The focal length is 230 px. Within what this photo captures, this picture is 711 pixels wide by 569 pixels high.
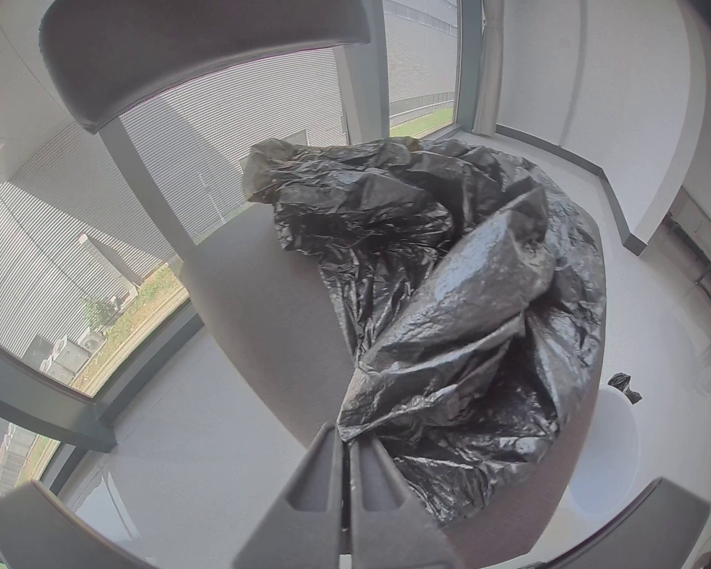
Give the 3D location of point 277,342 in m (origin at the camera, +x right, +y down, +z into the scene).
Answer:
(-0.064, 0.048, 0.181)

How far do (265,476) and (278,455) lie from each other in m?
0.061

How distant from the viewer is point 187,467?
398 millimetres

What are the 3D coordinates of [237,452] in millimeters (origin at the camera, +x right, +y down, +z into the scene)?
(-291, 420, 440)

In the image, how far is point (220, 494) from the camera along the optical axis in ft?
1.197

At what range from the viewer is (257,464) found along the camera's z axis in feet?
1.388

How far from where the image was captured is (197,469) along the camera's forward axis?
15.70 inches

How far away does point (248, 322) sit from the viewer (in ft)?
0.600

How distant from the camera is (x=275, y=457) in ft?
1.433

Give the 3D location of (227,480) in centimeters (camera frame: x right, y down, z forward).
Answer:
(-30.8, 47.8, 39.0)

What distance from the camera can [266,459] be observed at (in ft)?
1.424

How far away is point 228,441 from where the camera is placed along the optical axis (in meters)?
0.457

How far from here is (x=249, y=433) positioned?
0.475 m
